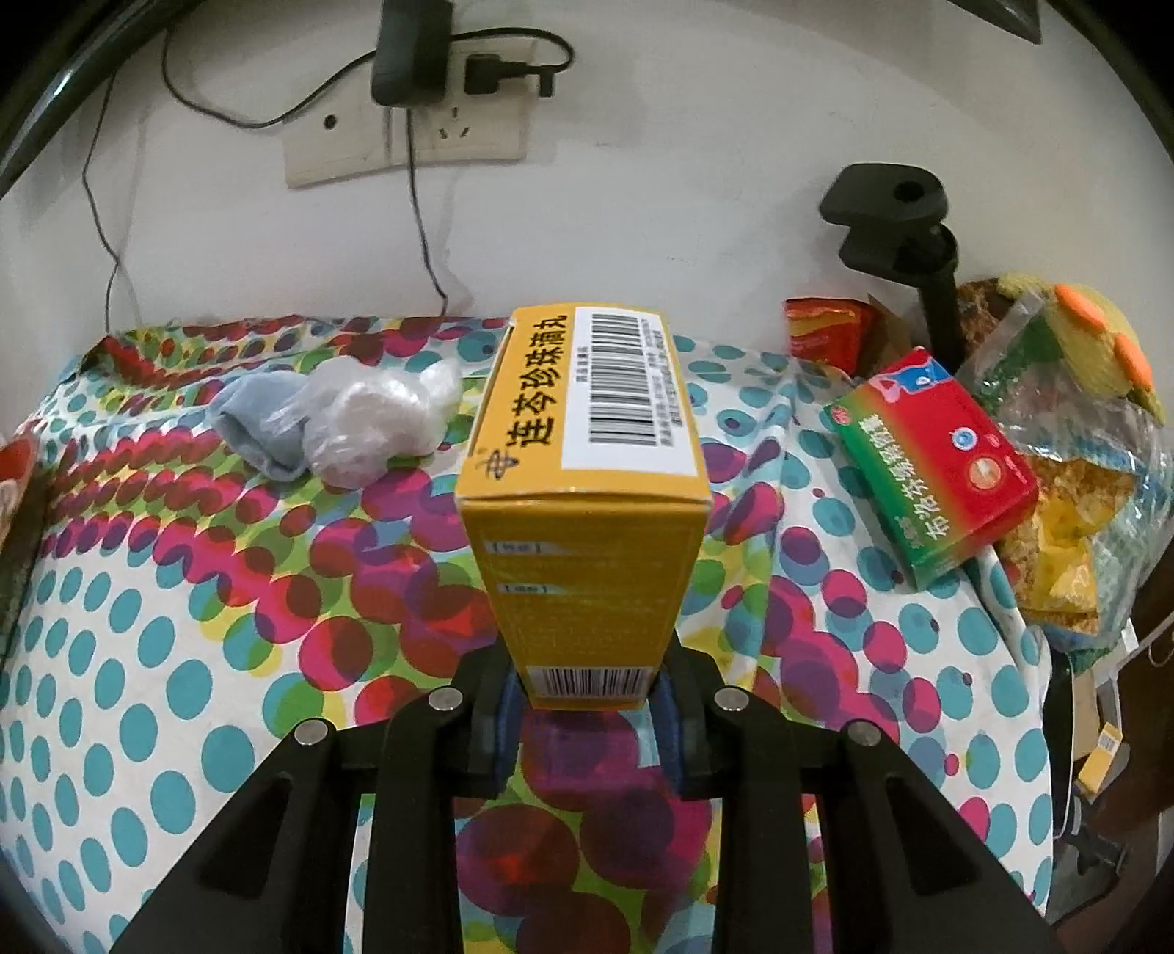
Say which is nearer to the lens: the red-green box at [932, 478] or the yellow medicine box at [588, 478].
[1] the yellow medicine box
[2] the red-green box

1

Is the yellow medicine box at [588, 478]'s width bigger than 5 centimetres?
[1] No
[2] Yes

1

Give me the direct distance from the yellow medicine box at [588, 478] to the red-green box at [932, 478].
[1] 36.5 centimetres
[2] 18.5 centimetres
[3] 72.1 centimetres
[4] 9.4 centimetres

2

